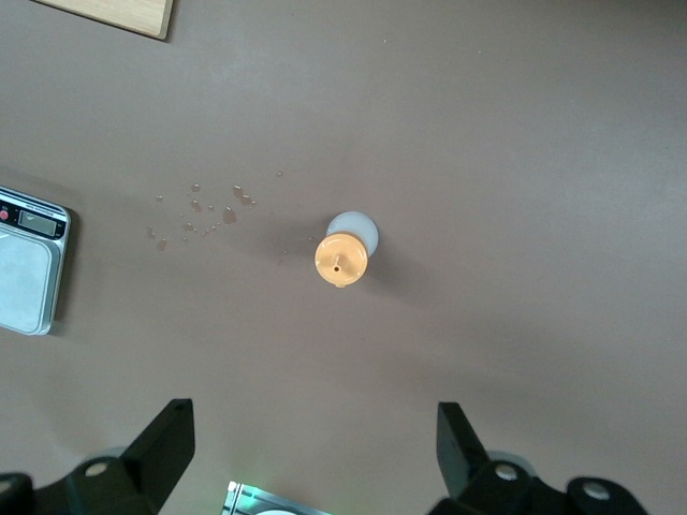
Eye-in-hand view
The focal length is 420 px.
If I'm looking through this camera, how far away is pixel (403, 266), in metres?
Pixel (403, 266) sits about 0.57 meters away.
How far off is pixel (11, 211) from pixel (600, 99), in metres?
Somewhere around 0.81 meters.
Tell me the distance from the camera to pixel (11, 211). Answer in metres.
I'd estimate 0.59 meters.
Kindly provide the distance between pixel (216, 21) and pixel (193, 122). Answer in metres.
It's about 0.13 meters.
